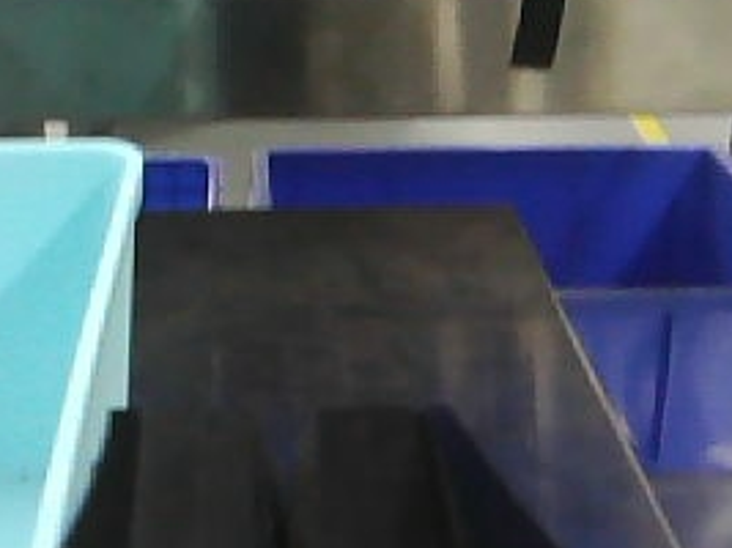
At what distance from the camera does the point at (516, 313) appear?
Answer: ~0.52 m
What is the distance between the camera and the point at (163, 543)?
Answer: ~0.10 m
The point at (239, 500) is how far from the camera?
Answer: ~0.10 m
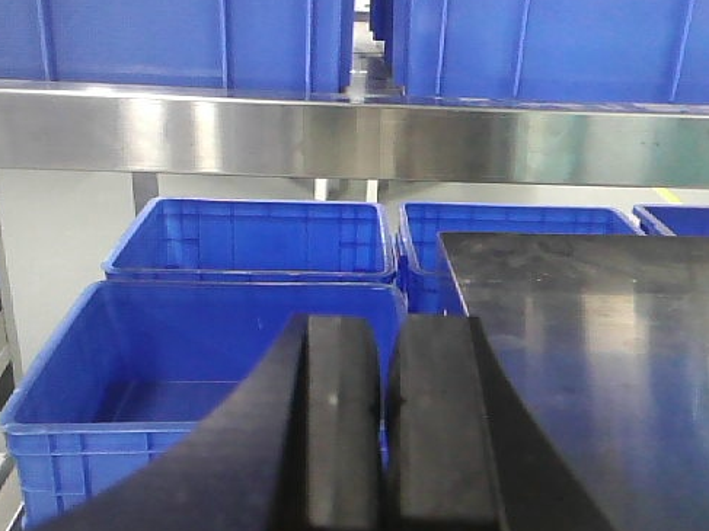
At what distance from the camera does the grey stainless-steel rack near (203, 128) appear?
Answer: ~0.52 m
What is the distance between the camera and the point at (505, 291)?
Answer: ~0.48 m
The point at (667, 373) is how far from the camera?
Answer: ~0.40 m
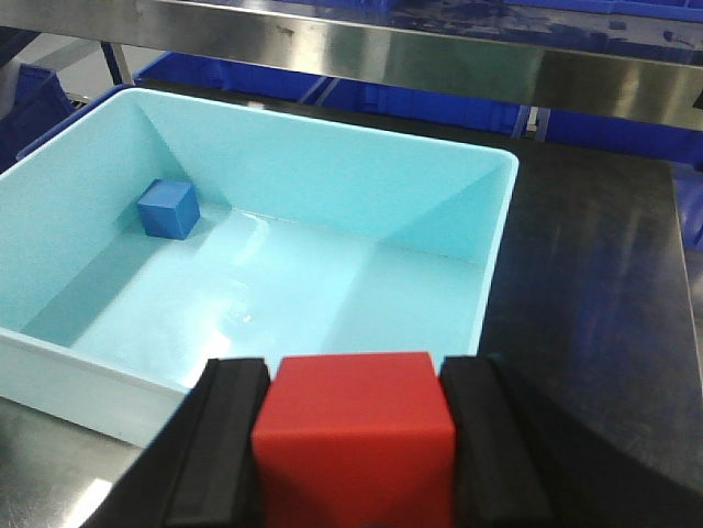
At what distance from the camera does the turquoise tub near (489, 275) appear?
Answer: ~0.29 m
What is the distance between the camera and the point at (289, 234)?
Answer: ~0.46 m
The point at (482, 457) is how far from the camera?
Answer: ~0.08 m
